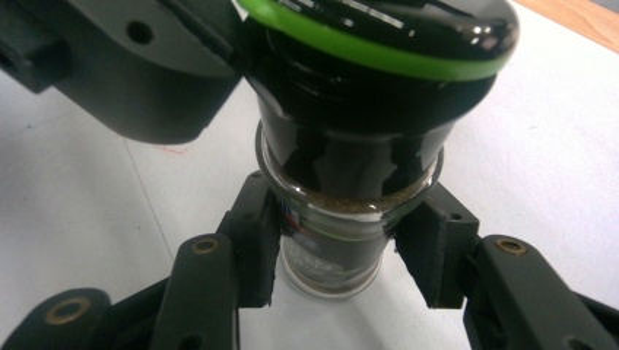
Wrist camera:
distant one of the surface at (425, 228), the surface at (47, 188): the surface at (47, 188)
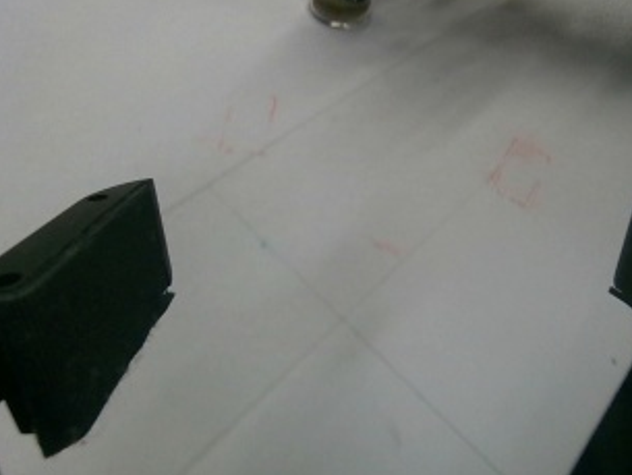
distant one of the surface at (479, 220), the surface at (170, 434): the surface at (479, 220)
